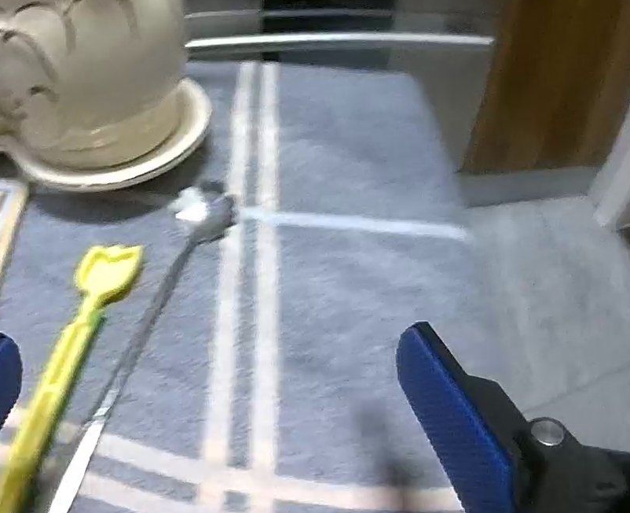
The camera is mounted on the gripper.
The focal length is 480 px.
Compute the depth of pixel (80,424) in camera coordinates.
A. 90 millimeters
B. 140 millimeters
B
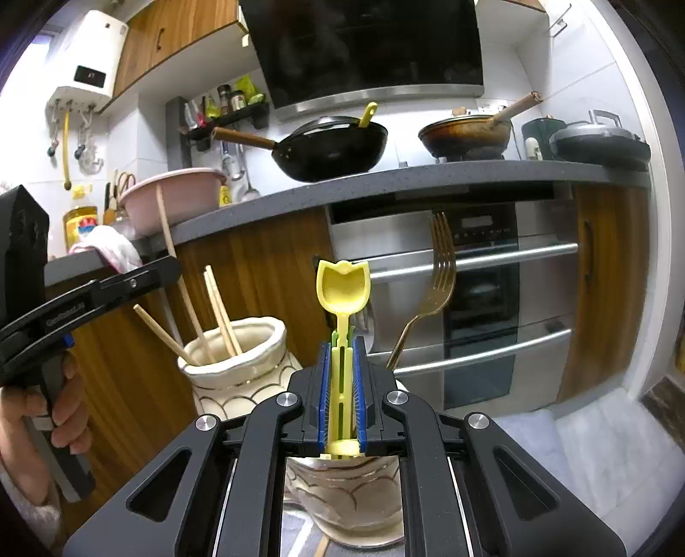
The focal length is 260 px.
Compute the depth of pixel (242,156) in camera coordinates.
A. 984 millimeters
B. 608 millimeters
A
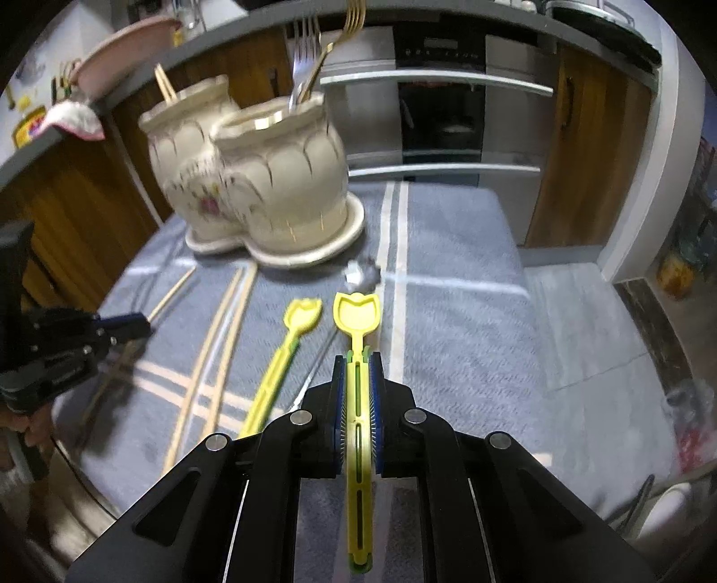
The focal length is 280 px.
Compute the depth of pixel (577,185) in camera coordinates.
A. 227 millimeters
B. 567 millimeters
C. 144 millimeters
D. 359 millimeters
B
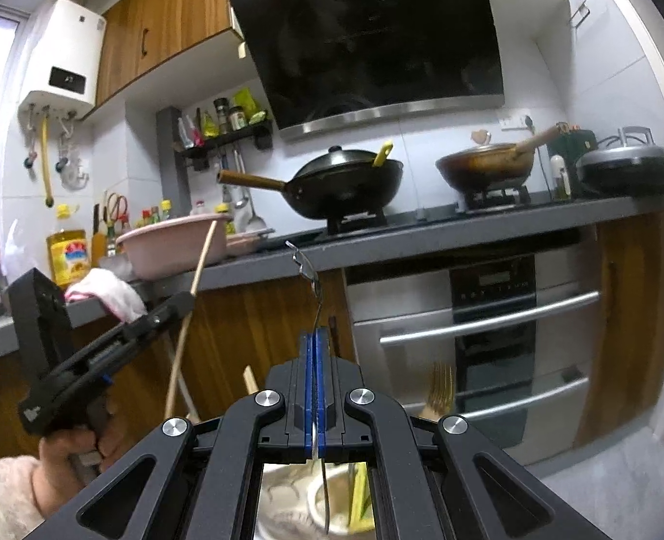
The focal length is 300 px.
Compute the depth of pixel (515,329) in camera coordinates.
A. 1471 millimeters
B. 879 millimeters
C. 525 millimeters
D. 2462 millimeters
C
